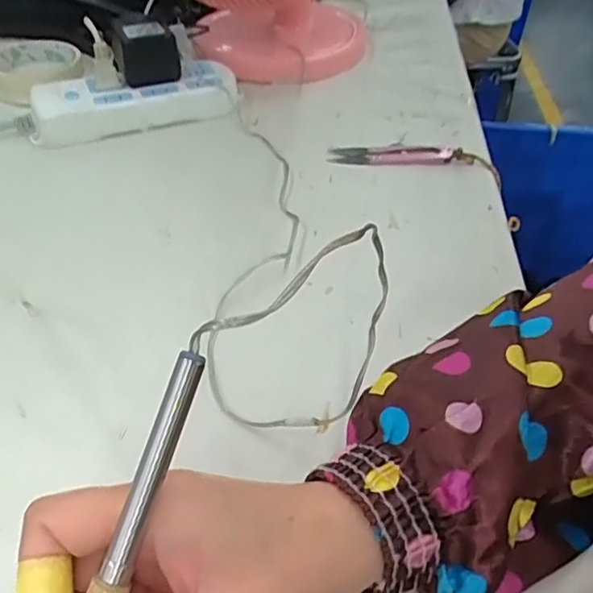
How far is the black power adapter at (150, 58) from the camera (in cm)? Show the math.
Endpoints: (150, 20), (150, 85)
Real size: about 6.0 cm
Apparent size = 85 - 20 = 65 px
Focal length: about 600 px
Depth = focal length * real size / apparent size = 600 * 6.0 / 65 = 55.4 cm
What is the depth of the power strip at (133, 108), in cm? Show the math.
Endpoints: (32, 119), (237, 83)
Real size: about 19.5 cm
Apparent size = sqrt((237 - 32)^2 + (119 - 83)^2) = 208 px
Depth = focal length * real size / apparent size = 600 * 19.5 / 208 = 56.2 cm
